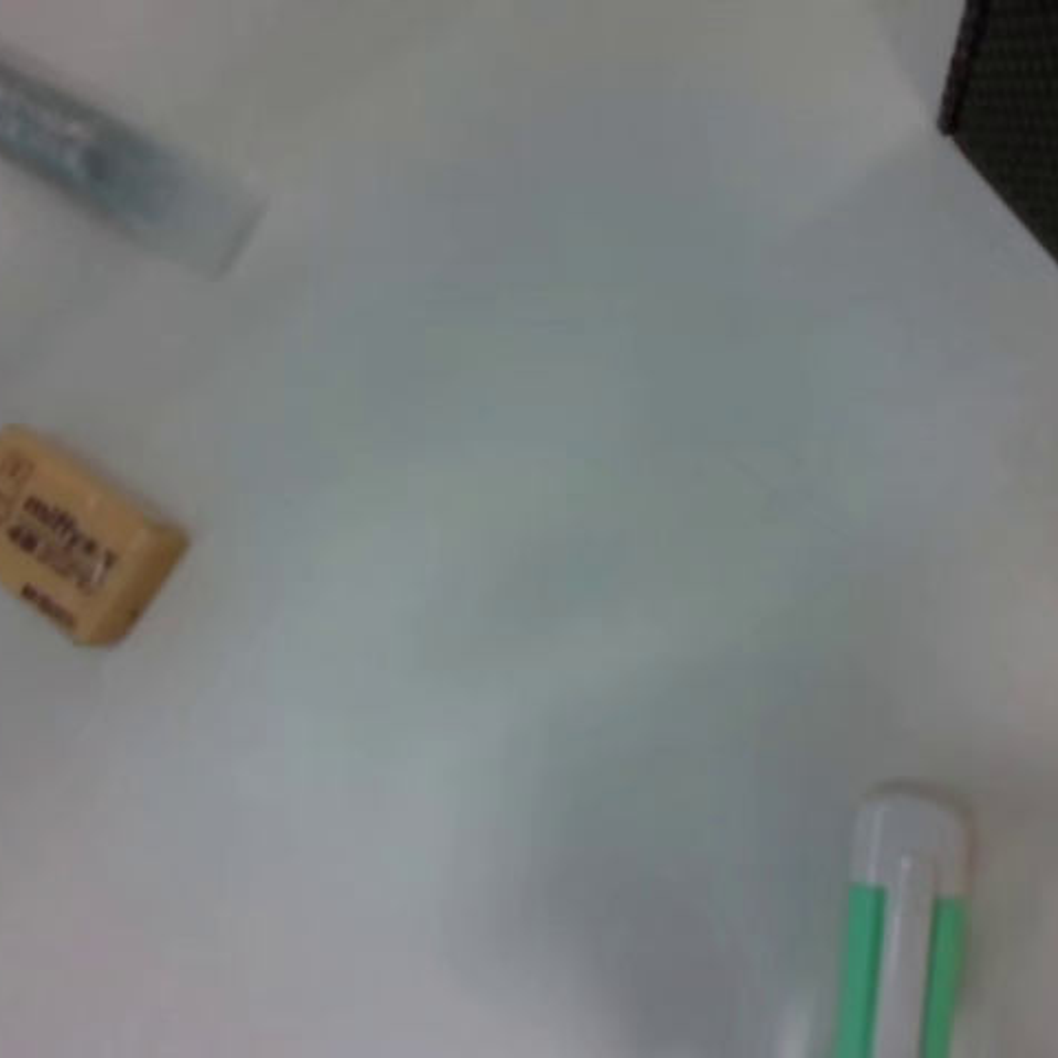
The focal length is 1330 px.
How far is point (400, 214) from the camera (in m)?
0.21
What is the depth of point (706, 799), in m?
0.20
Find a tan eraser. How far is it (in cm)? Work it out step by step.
Location: (62, 536)
Opposite edges: (17, 597), (103, 474)
Apparent span = sqrt((103 - 17)^2 + (597 - 474)^2) = 150 px
Actual span ≈ 2.3 cm
Depth = focal length * actual span / apparent span = 1330 * 2.3 / 150 = 20.4 cm
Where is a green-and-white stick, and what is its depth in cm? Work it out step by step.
Location: (902, 937)
Opposite edges: (847, 919), (966, 930)
Apparent span = sqrt((966 - 847)^2 + (930 - 919)^2) = 120 px
Actual span ≈ 1.6 cm
Depth = focal length * actual span / apparent span = 1330 * 1.6 / 120 = 17.7 cm
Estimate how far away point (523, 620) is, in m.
0.20
